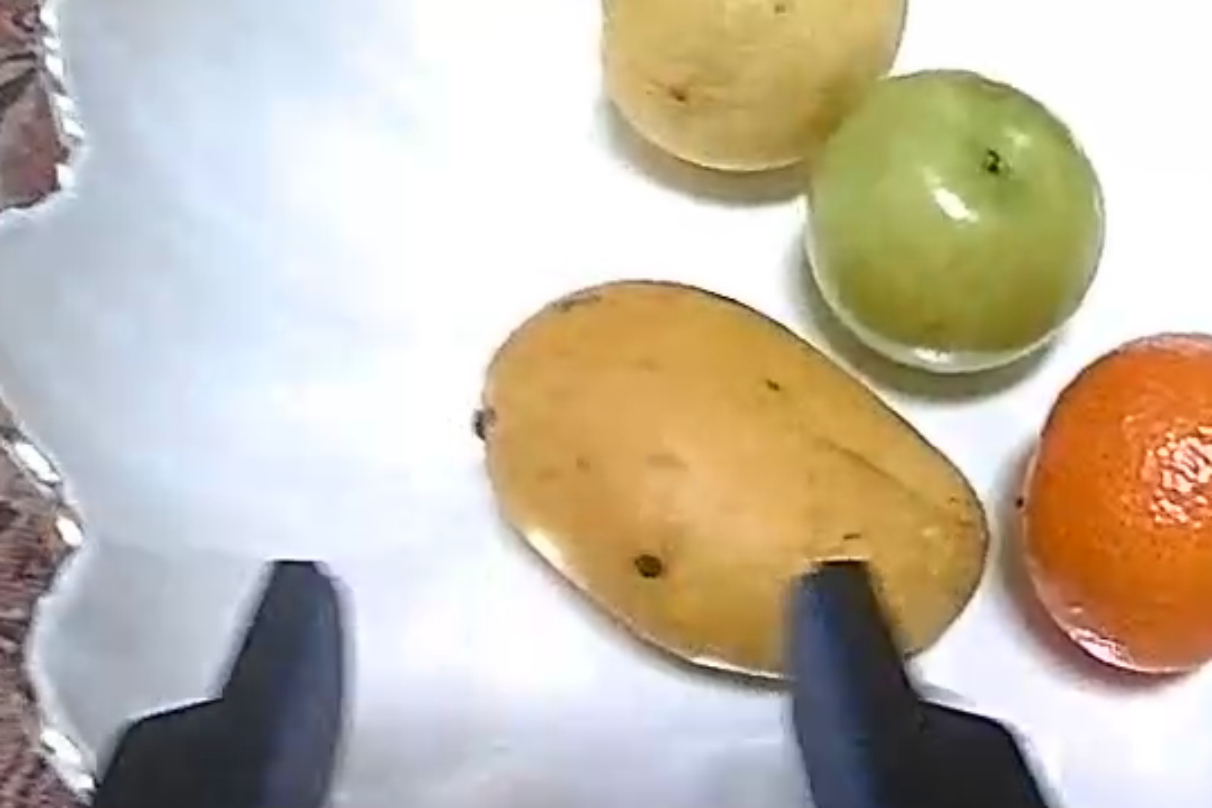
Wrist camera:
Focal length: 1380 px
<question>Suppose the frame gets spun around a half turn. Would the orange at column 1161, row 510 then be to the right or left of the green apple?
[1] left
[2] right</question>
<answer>1</answer>
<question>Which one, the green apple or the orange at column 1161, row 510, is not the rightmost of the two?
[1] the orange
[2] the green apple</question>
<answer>2</answer>
